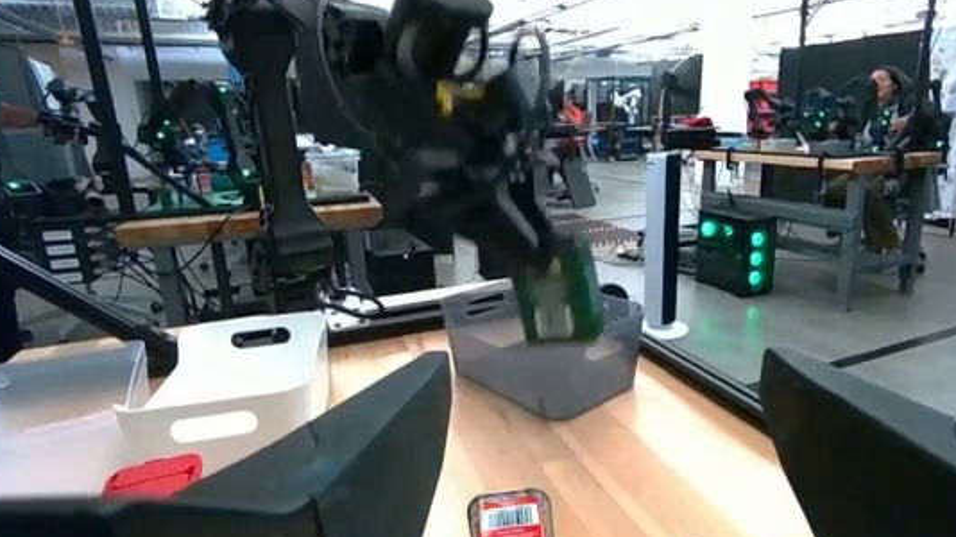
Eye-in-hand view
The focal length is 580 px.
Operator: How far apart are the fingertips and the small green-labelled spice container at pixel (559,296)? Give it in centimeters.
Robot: 30.1 centimeters
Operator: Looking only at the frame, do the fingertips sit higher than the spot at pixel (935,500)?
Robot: yes
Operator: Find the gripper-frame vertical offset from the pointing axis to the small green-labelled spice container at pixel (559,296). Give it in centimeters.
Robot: down 9.8 centimeters
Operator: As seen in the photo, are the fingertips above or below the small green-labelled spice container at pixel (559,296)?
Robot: below
